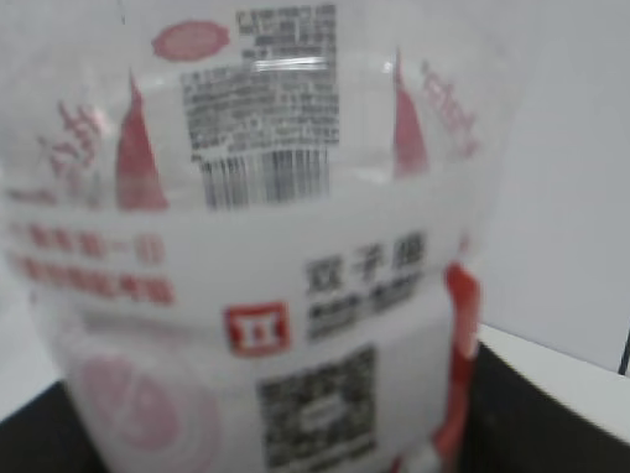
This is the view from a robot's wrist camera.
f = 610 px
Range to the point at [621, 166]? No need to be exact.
32 centimetres

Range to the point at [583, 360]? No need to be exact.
39 centimetres

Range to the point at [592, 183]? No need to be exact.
33 centimetres

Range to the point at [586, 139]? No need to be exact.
32 centimetres

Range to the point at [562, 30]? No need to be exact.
30 centimetres

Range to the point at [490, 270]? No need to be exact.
40 centimetres

